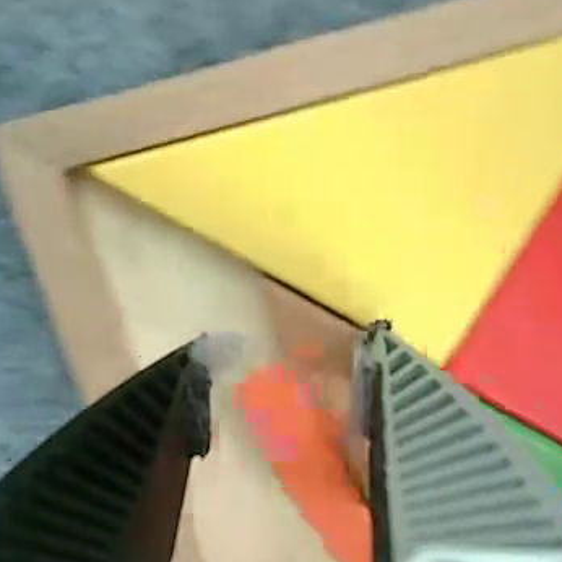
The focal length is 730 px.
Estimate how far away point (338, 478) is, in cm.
13.8
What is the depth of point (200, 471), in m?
0.139
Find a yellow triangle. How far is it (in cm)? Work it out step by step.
Pixel: (392, 203)
Opposite edges: (375, 90), (448, 356)
Apparent size = √((448 - 375)² + (356 - 90)²) = 276 px
Physical size ≈ 4.7 cm
Distance = focal length · physical size / apparent size = 730 · 4.7 / 276 = 12.4 cm
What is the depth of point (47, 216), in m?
0.123
